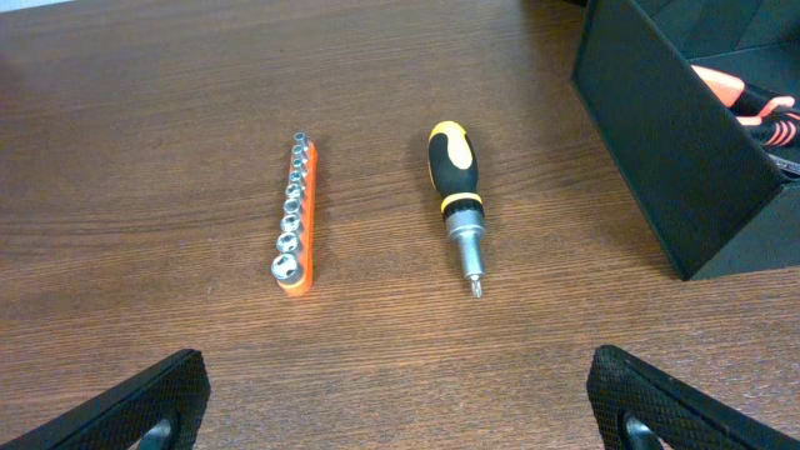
How far does the TCP still need to travel forward to reach the level of the yellow-and-black screwdriver located at (451, 155)? (Unit: cm) Leave out the unit. 17
The yellow-and-black screwdriver located at (451, 155) sideways from the fingers: how far? (Unit: cm) Leave out the unit. Positive means right. +3
